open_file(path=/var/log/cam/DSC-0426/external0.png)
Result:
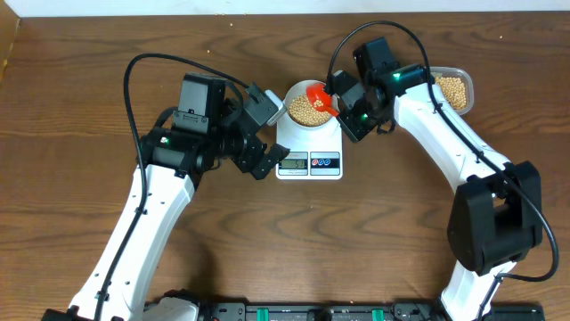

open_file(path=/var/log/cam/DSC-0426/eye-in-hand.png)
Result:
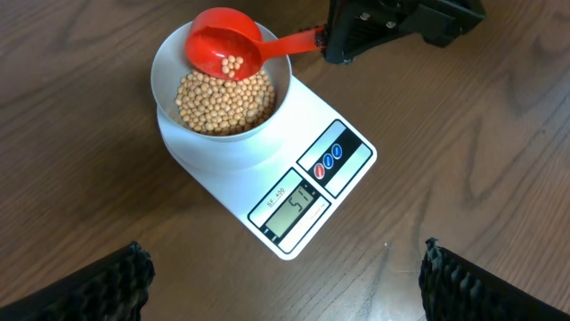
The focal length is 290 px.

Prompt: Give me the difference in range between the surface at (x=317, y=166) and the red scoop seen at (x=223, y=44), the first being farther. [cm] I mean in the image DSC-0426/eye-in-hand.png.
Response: 5.6 cm, approximately.

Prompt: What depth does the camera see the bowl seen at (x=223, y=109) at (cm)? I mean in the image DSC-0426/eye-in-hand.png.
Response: 27.4 cm, roughly.

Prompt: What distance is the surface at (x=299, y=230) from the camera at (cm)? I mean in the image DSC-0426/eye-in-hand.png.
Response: It's roughly 28.3 cm from the lens.

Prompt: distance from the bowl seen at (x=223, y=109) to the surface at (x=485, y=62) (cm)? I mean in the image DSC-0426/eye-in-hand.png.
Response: Estimated: 34.2 cm.

